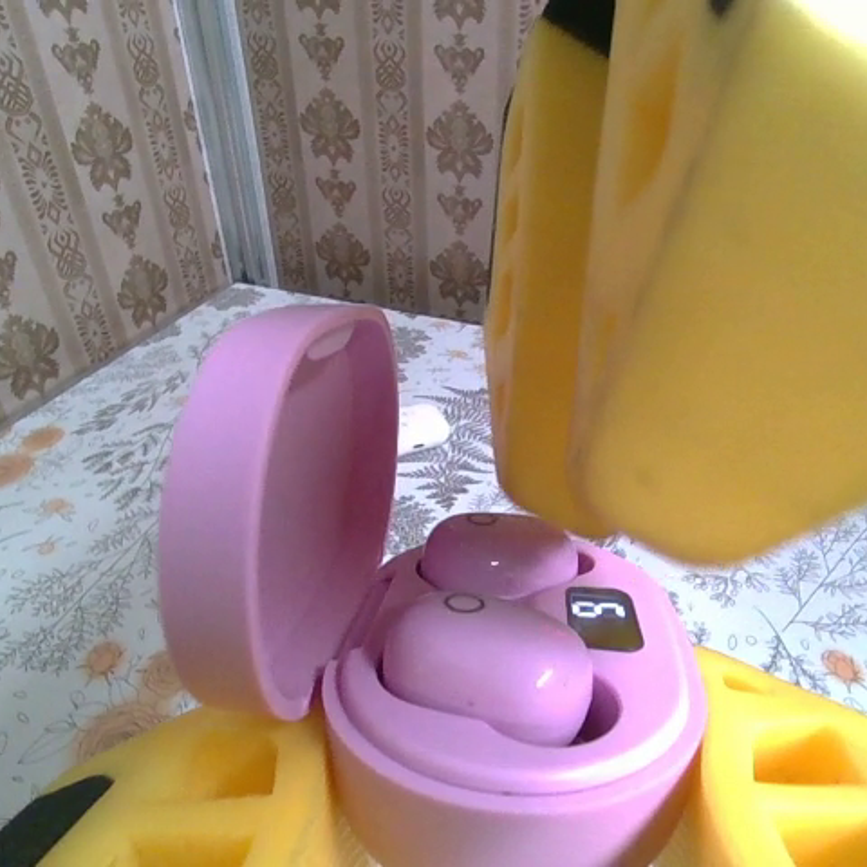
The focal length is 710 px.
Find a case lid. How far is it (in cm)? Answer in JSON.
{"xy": [261, 438], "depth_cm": 5.3}
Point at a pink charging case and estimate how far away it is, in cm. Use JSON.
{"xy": [284, 600], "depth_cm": 7.4}
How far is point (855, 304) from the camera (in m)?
0.040
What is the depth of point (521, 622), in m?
0.068
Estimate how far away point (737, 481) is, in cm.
4.9
